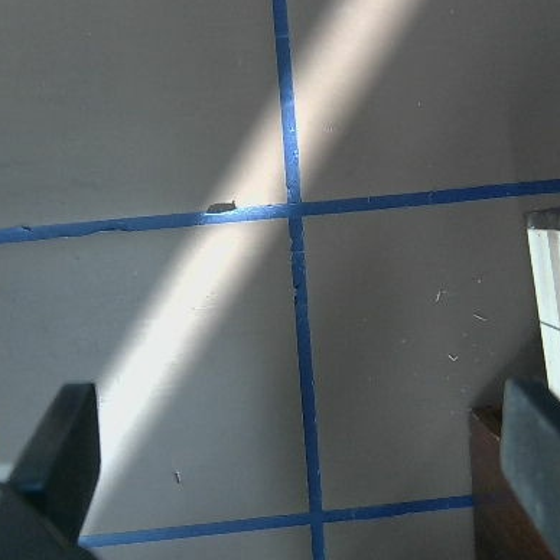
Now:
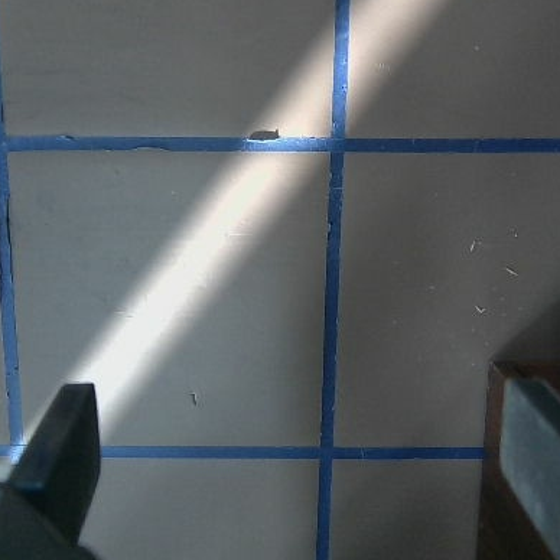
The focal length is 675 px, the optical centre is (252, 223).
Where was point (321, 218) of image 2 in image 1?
[285, 283]
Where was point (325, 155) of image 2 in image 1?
[283, 221]
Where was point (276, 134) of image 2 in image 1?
[233, 206]
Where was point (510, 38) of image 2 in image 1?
[451, 91]
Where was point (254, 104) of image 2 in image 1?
[208, 178]
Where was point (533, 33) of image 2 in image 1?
[472, 85]
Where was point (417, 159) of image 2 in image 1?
[374, 216]
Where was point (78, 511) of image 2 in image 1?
on the gripper
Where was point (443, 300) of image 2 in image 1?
[416, 352]
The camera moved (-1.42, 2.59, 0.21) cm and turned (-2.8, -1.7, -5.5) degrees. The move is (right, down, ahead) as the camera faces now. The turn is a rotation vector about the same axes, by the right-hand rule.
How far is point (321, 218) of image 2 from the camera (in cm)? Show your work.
Match in image 1: (285, 283)
Lens distortion: small
Without the rotation = (285, 283) rotated by (2.8, 1.7, 5.5) degrees = (301, 254)
Parallax in y = 254 - 218 = 36 px
Pixels from centre = 254 - 223 = 31 px
Depth = (focal length * move down - pixels from centre * move ahead) / parallax = (675 * 2.59 - 31 * 0.21) / 36 = (1748.25 - 6.51) / 36 = 1741.74 / 36 = 48.4 cm
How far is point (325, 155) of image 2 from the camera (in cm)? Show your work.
Match in image 1: (283, 221)
Lens distortion: small
Without the rotation = (283, 221) rotated by (2.8, 1.7, 5.5) degrees = (305, 192)
Parallax in y = 192 - 155 = 37 px
Pixels from centre = 192 - 223 = -31 px
Depth = (focal length * move down - pixels from centre * move ahead) / parallax = (675 * 2.59 - (-31) * 0.21) / 37 = (1748.25 - (-6.51)) / 37 = 1754.76 / 37 = 47.4 cm
